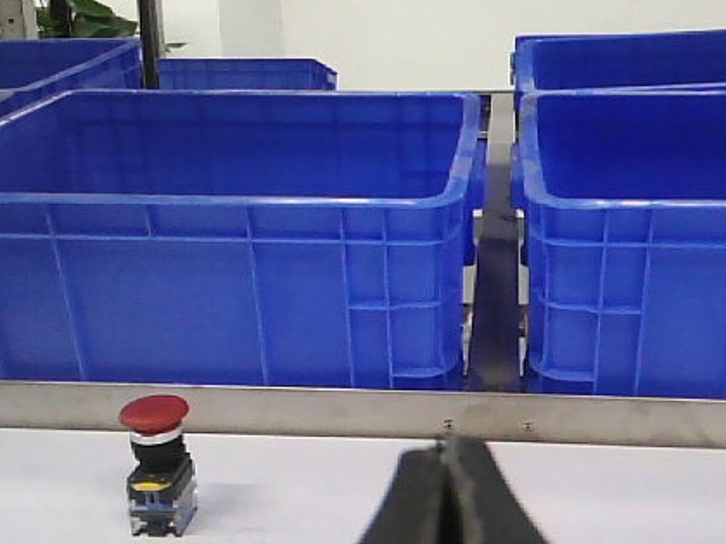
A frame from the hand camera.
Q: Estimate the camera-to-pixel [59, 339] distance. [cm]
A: 64.7
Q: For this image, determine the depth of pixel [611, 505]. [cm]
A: 51.4
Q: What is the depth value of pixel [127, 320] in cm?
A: 63.0
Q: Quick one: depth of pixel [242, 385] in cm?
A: 63.7
